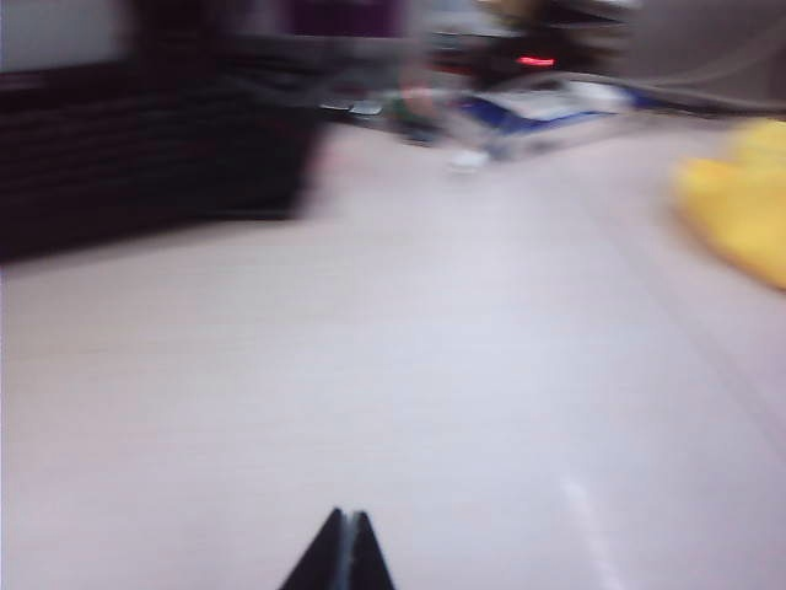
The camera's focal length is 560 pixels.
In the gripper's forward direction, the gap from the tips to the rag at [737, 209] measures 29.5 cm.
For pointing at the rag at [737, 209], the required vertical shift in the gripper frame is down.
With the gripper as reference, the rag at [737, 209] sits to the right.
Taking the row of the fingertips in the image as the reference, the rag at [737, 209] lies above it.
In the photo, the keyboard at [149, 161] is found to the left of the gripper.
